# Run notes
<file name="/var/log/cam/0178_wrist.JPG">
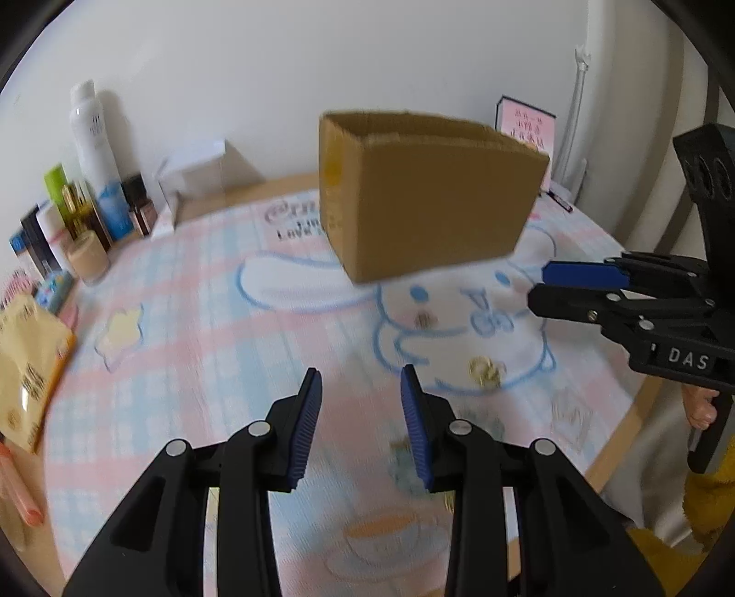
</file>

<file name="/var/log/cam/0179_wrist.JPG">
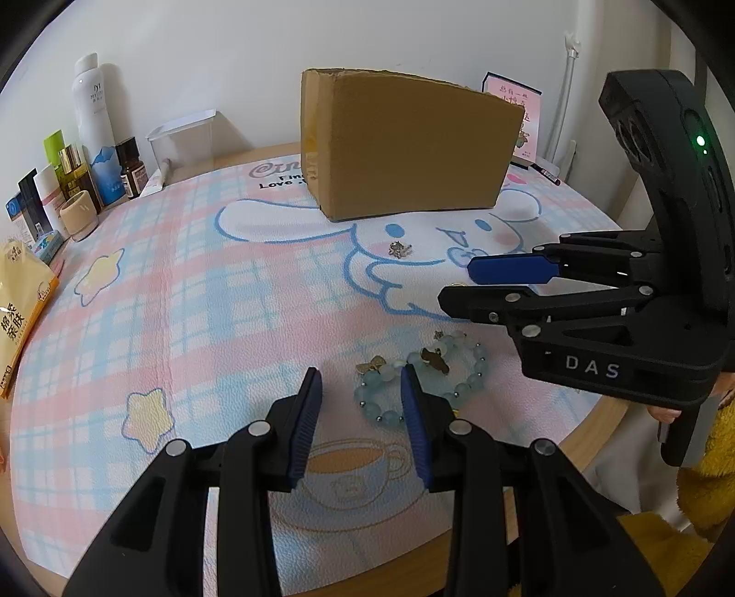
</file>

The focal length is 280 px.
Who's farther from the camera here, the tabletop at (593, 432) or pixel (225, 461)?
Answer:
The tabletop at (593, 432).
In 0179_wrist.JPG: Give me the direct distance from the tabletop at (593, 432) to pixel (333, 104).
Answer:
25.4 cm or so.
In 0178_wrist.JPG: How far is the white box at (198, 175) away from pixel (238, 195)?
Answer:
approx 7.9 cm
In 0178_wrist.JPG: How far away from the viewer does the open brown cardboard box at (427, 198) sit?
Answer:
About 17.7 cm from the camera.
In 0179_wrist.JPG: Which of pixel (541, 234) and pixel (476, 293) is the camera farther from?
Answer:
That's pixel (541, 234).
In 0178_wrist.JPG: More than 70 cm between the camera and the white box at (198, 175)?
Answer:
No.
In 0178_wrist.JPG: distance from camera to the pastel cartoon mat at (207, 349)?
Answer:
Its depth is about 17.6 cm.
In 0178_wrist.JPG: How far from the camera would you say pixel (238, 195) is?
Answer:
I'd say 33.5 cm.
